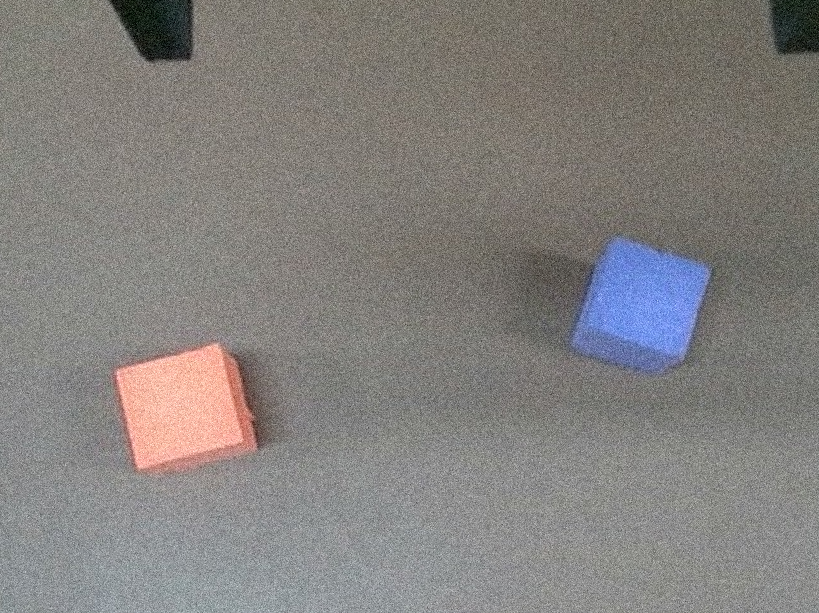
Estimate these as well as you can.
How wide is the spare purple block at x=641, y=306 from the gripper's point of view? 2.7in
